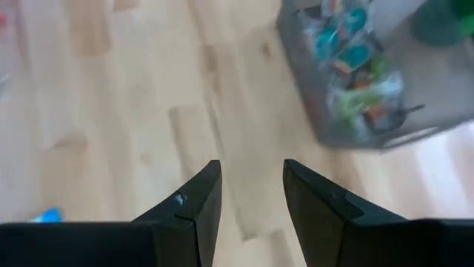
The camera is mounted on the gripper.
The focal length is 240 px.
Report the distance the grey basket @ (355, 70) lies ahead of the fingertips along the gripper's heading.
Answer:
about 6.9 in
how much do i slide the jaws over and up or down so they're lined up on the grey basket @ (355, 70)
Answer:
4.8 in right, 1.0 in up
